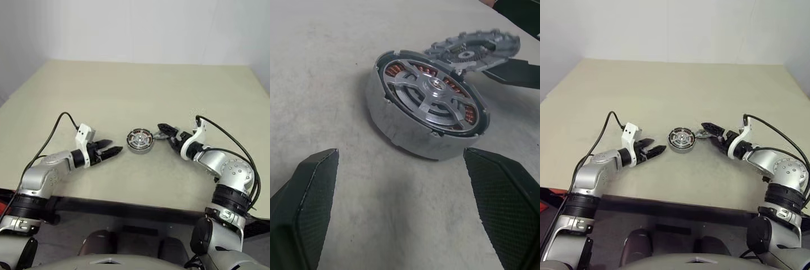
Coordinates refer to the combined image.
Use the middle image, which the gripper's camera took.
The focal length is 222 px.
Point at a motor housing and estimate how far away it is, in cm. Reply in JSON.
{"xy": [424, 120], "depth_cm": 13.4}
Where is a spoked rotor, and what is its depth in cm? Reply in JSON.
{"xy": [434, 95], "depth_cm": 15.6}
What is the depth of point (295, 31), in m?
0.191
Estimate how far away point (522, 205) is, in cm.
6.3
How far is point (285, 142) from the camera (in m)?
0.120
